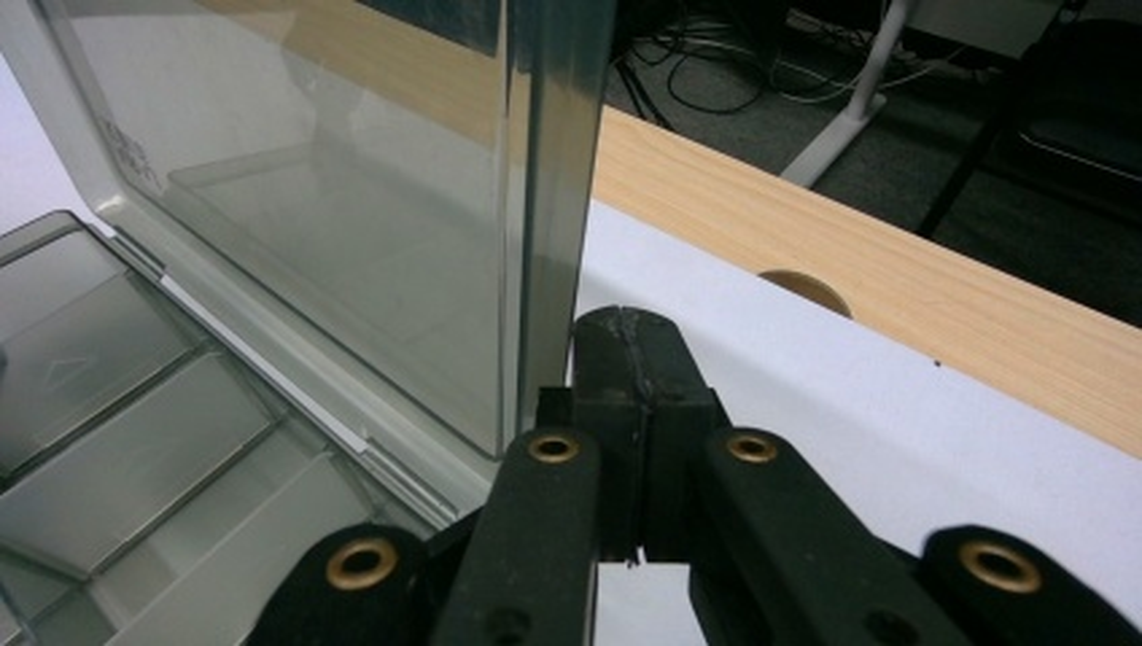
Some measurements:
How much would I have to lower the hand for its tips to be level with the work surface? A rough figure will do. 8 cm
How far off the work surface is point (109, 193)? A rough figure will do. 4 cm
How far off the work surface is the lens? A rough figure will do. 17 cm
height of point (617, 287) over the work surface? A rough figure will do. 0 cm
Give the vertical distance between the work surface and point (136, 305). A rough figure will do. 3 cm
